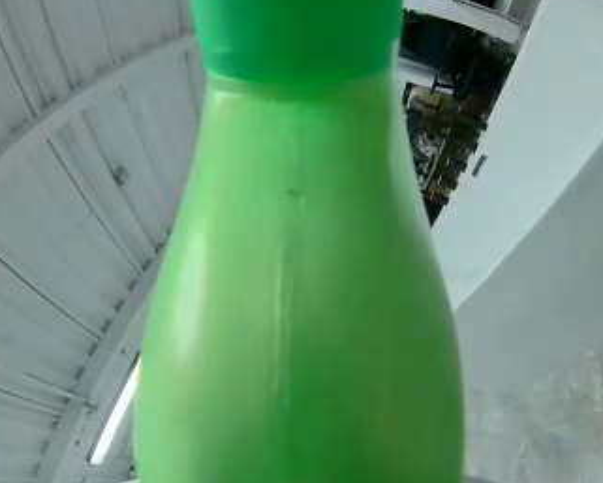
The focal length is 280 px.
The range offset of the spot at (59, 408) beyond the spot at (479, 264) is 1.2 ft.
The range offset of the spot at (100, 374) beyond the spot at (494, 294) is 4.3 ft.
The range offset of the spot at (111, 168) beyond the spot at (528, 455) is 4.7 ft.
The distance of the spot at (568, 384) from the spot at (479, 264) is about 2.4 ft.
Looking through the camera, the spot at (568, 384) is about 2.3 ft away.
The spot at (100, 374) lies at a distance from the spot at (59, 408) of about 1.6 ft.
